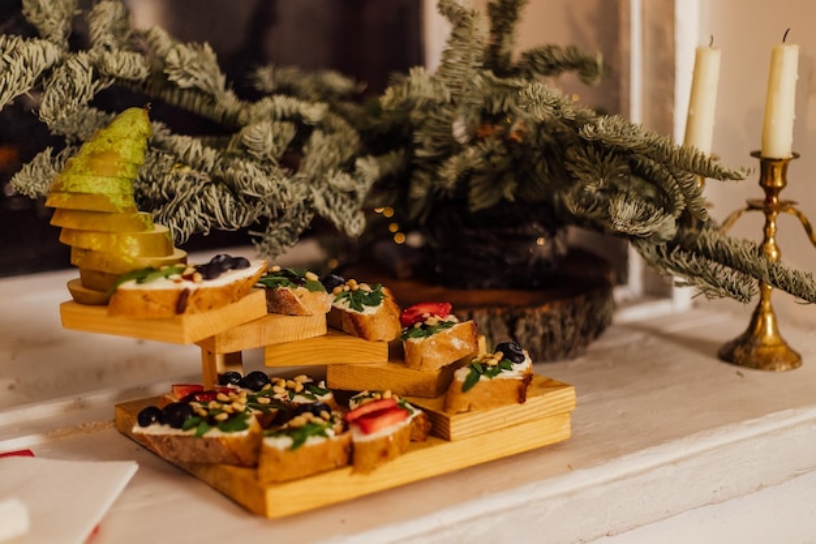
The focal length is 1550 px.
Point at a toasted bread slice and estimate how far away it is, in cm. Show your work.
Pixel: (183, 292)
Edge pixels: (108, 305), (262, 273)
Apparent size = √((262 - 108)² + (305 - 273)²) = 157 px
Physical size ≈ 9.7 cm
Distance = focal length · physical size / apparent size = 1550 · 9.7 / 157 = 95.8 cm
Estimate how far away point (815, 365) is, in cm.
120.0
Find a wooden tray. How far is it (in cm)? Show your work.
Pixel: (406, 467)
Edge pixels: (128, 436), (570, 424)
Apparent size = √((570 - 128)² + (436 - 424)²) = 442 px
Physical size ≈ 27.9 cm
Distance = focal length · physical size / apparent size = 1550 · 27.9 / 442 = 97.8 cm
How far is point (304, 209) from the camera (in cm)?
117.6
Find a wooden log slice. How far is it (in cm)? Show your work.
Pixel: (522, 309)
Edge pixels: (339, 270), (610, 315)
Apparent size = √((610 - 339)² + (315 - 270)²) = 275 px
Physical size ≈ 21.3 cm
Distance = focal length · physical size / apparent size = 1550 · 21.3 / 275 = 120.1 cm
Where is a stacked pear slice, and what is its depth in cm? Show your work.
Pixel: (108, 210)
Edge pixels: (106, 302), (116, 116)
Apparent size = √((116 - 106)² + (302 - 116)²) = 186 px
Physical size ≈ 11.8 cm
Distance = focal length · physical size / apparent size = 1550 · 11.8 / 186 = 98.3 cm
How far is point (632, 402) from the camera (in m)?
1.126
